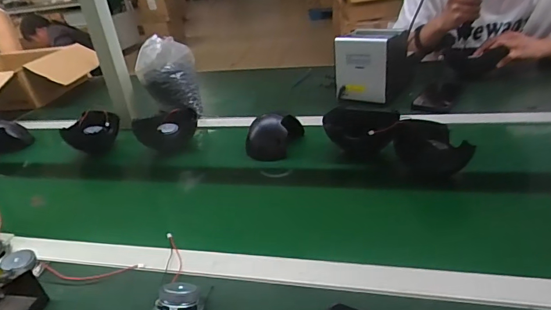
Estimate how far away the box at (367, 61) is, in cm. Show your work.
Edges: (334, 66), (410, 66)
True span ~ 17.5 cm
Span in pixels = 410 - 334 = 76 px
Focal length ~ 410 px
Depth = focal length * true span / span in pixels = 410 * 17.5 / 76 = 94.4 cm
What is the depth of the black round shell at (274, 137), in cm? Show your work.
Edges: (246, 136), (302, 136)
True span ~ 11.2 cm
Span in pixels = 302 - 246 = 56 px
Depth = focal length * true span / span in pixels = 410 * 11.2 / 56 = 82.0 cm
